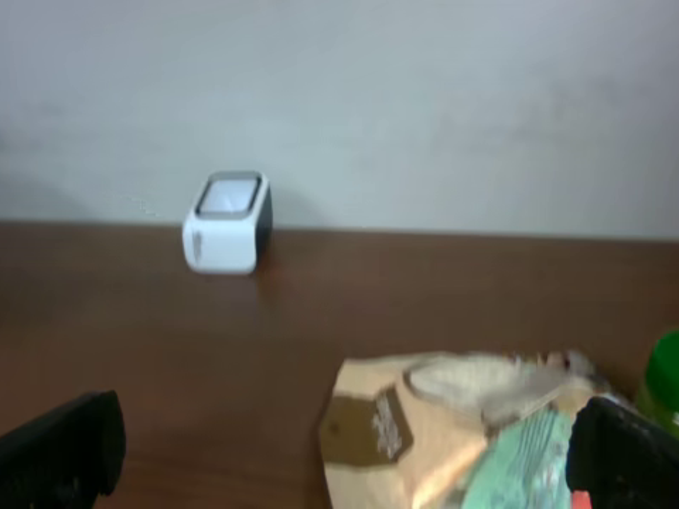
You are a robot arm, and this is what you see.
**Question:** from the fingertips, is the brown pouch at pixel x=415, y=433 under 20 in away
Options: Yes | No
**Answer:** Yes

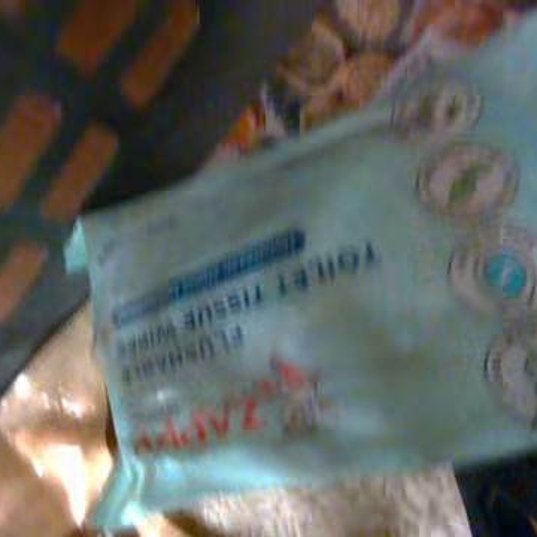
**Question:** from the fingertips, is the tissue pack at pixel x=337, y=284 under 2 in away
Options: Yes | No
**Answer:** Yes

